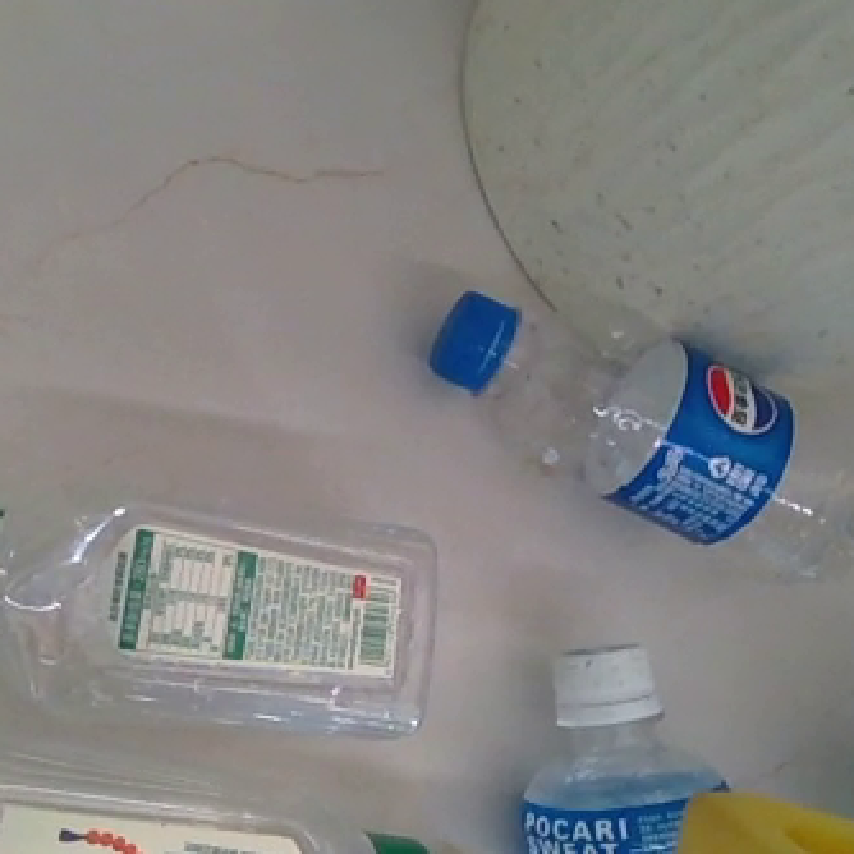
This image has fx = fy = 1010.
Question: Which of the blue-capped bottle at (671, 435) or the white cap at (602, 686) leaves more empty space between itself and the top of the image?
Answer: the white cap

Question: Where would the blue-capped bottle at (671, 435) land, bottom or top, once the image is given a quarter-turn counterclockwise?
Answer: top

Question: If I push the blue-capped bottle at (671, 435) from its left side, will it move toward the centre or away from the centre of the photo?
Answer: away from the centre

